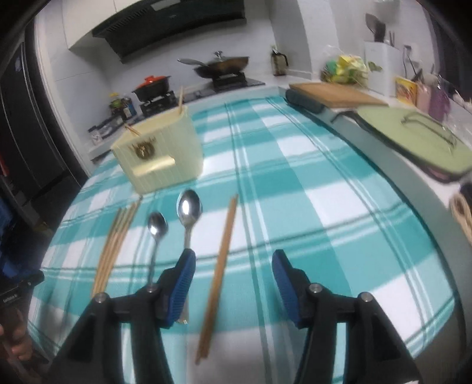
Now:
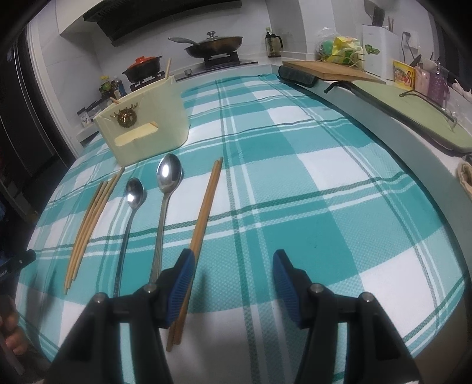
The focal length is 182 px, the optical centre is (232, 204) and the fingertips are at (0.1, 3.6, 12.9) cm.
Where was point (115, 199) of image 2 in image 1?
[137, 228]
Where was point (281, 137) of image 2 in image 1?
[290, 172]
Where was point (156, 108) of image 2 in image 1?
[173, 143]
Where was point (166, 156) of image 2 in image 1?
[185, 190]
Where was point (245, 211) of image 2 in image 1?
[260, 245]
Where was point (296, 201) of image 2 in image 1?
[303, 237]
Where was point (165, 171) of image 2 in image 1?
[185, 207]
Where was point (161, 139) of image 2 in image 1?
[178, 172]
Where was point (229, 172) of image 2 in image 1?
[244, 209]
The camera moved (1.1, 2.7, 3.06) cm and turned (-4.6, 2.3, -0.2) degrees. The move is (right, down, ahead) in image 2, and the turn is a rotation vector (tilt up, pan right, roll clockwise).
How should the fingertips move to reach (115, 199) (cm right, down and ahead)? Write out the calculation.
Match in image 1: (137, 228)
Lens distortion: too large to triangulate
Estimated depth ≈ 25.1 cm
Right of the camera ≈ -19.0 cm
Down from the camera ≈ -0.8 cm
From the fingertips = (right, down, depth) - fingertips = (-19.0, -0.8, 25.1) - (0.1, 3.6, 12.9) = (-19.1, -4.4, 12.2) cm
Between the fingers? no
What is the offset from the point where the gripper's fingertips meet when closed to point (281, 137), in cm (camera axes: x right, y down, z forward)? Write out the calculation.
Match in image 1: (290, 172)
Lens distortion: too large to triangulate
Estimated depth ≈ 26.8 cm
Right of the camera ≈ 7.7 cm
Down from the camera ≈ -10.7 cm
From the fingertips = (right, down, depth) - fingertips = (7.7, -10.7, 26.8) - (0.1, 3.6, 12.9) = (7.6, -14.3, 13.9) cm
Between the fingers? no
